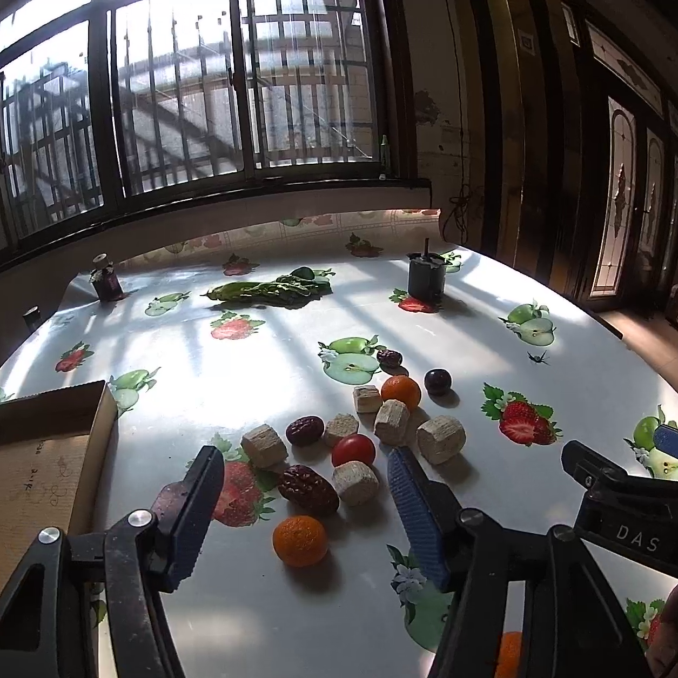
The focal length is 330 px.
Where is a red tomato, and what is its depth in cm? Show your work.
Position in the image: (356, 447)
Endpoints: (331, 451), (375, 448)
Size in the image = sqrt((375 - 331)^2 + (451 - 448)^2) = 44 px
Real size: about 3.1 cm
Depth = focal length * real size / size in the image = 330 * 3.1 / 44 = 23.2 cm
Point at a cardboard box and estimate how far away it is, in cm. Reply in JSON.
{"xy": [51, 474], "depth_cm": 23.8}
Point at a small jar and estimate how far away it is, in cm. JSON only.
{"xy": [105, 279], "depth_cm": 58.8}
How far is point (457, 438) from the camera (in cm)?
22.6
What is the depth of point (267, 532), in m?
0.20
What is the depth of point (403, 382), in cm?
27.3
